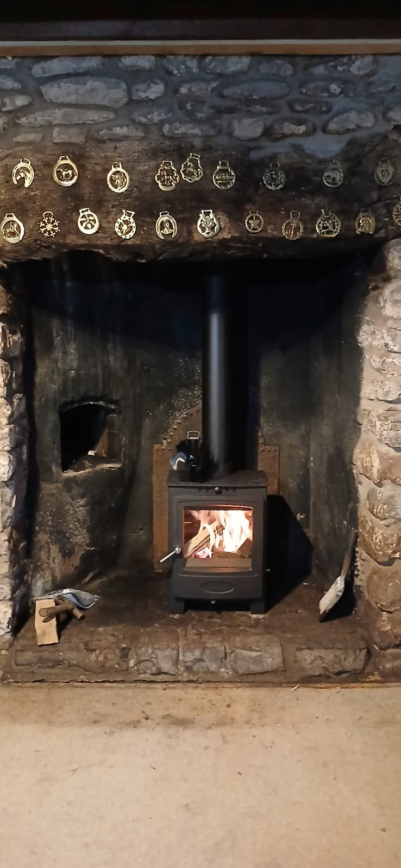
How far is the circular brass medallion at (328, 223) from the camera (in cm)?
220.7
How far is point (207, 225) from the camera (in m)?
2.184
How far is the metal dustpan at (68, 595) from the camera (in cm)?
274.6
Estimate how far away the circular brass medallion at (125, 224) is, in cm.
217.6
